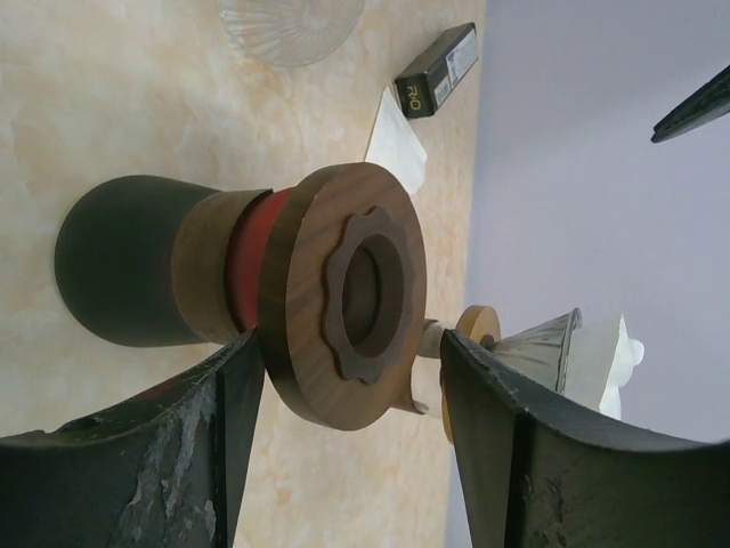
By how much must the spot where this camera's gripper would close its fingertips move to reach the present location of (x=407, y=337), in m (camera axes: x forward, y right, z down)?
(0.048, 0.023, 0.006)

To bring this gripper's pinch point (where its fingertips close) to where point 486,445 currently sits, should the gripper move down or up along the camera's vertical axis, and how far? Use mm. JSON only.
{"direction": "down", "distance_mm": 18}

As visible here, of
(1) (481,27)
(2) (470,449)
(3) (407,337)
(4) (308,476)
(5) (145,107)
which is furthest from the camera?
(1) (481,27)

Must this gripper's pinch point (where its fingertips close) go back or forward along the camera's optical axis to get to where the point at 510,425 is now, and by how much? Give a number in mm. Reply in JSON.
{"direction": "back", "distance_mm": 64}

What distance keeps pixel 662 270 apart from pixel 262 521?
58.8cm

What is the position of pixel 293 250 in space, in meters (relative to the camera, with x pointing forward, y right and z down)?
(0.130, -0.021, -0.008)

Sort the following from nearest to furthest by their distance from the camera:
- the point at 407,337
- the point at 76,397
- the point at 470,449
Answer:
the point at 470,449
the point at 407,337
the point at 76,397

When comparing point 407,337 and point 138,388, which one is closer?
point 407,337

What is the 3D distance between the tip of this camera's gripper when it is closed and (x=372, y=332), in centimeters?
3.5

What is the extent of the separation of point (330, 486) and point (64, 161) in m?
0.347

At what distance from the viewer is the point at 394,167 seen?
47.3 centimetres

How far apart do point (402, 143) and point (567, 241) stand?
33.2 cm

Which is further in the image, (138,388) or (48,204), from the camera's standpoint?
(138,388)

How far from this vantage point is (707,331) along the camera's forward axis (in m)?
0.577

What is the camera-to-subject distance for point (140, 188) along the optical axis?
0.209 meters

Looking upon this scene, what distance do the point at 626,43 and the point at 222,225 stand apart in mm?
718

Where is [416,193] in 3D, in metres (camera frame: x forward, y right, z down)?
(0.548, 0.064, -0.103)

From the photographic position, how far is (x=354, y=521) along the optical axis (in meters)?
0.463

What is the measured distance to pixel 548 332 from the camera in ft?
0.897

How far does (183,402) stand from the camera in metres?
0.085

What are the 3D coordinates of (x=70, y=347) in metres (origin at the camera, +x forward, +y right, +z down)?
(0.213, -0.142, 0.034)

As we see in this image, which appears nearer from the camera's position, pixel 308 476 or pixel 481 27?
pixel 308 476

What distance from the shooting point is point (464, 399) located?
120mm

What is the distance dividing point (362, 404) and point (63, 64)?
20.3 centimetres

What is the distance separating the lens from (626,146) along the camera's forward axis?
63.6cm

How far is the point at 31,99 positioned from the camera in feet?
0.633

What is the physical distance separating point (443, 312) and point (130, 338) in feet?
1.613
